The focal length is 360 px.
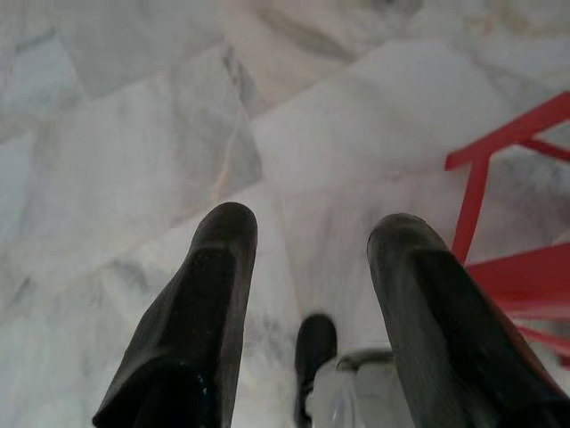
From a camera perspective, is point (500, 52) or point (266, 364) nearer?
point (266, 364)

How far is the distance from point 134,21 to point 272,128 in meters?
0.433

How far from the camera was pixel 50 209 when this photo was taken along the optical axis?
710 mm

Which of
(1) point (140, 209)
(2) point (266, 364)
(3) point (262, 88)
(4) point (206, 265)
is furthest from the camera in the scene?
(3) point (262, 88)

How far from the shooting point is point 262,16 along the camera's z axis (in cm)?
83.8

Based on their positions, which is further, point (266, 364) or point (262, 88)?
point (262, 88)

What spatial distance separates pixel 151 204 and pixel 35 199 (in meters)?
0.236

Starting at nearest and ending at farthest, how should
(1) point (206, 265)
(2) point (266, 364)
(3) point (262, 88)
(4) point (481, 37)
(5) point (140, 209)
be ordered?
(1) point (206, 265) → (2) point (266, 364) → (5) point (140, 209) → (3) point (262, 88) → (4) point (481, 37)

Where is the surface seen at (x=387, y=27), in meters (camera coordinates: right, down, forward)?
(0.238, -0.447, 0.853)

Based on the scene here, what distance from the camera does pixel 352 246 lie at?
2.283 ft

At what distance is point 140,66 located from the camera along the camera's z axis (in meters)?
0.802

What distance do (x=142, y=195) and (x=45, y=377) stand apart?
36.4 cm

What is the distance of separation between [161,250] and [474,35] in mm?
866

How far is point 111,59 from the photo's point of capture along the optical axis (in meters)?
0.812

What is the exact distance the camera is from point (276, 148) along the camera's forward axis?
0.742m

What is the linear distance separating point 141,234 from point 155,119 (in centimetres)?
24.7

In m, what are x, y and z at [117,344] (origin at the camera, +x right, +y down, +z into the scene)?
(-0.308, 0.234, 0.651)

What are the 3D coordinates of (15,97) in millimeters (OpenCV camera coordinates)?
(-601, -260, 792)

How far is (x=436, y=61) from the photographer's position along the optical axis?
0.839m

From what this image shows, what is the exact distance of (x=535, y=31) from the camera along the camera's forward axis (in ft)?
2.841

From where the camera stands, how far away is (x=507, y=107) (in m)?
0.818

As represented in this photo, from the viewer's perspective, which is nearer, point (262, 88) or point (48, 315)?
point (48, 315)

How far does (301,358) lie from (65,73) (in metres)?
0.793
